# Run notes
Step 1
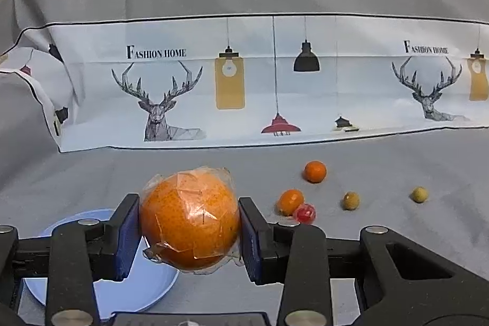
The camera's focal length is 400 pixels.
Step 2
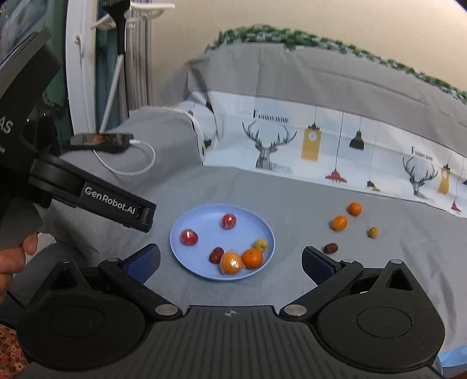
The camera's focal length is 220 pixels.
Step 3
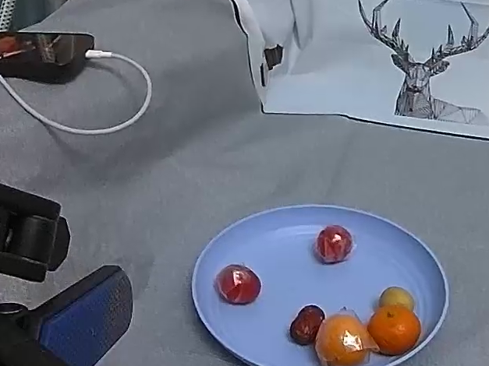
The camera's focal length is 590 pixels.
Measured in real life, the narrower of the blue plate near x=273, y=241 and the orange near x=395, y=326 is the orange.
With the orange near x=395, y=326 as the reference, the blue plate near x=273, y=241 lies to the left in the picture.
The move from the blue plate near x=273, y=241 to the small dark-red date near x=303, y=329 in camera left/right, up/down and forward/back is 3.0 centimetres right, 4.8 centimetres down and 10.0 centimetres back.
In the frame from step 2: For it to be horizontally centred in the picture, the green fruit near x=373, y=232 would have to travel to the left.
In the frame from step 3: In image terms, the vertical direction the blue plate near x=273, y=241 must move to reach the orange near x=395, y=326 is down.
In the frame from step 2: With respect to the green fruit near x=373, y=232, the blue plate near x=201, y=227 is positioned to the left in the frame.
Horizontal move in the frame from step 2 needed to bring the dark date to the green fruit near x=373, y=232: right.
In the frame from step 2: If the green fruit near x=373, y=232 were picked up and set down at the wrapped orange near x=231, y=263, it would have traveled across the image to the left.
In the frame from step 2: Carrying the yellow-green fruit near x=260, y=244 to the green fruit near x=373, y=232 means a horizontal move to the right in the frame.
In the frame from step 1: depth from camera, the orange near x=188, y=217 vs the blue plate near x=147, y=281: closer
